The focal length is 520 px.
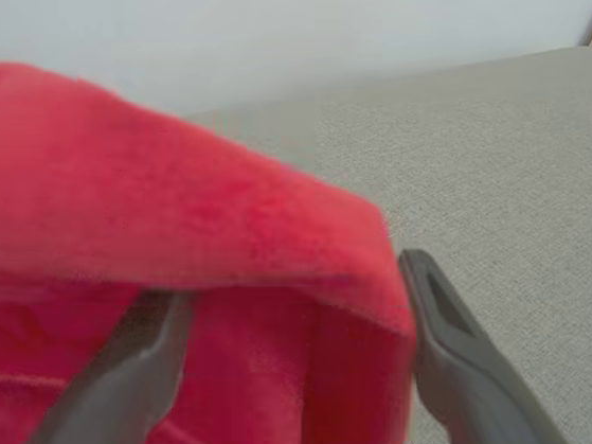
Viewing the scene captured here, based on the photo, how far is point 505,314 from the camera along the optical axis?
229 millimetres

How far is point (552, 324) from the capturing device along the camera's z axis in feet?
0.75

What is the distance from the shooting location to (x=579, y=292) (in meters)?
0.25

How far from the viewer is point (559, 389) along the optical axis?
203 mm

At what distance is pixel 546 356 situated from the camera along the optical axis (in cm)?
21.5
